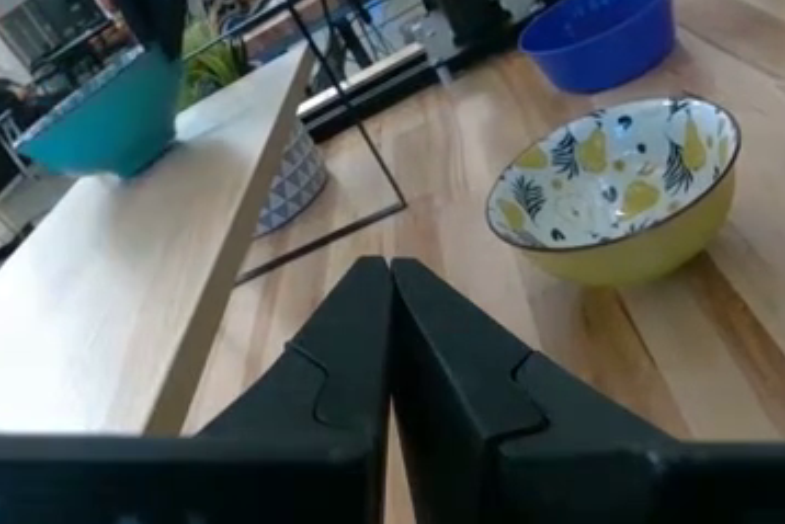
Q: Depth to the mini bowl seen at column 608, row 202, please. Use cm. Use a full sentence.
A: Along the camera's viewing axis, the mini bowl seen at column 608, row 202 is 38.2 centimeters out.
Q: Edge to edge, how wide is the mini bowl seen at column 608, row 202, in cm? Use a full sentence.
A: The width of the mini bowl seen at column 608, row 202 is 11.7 centimeters.
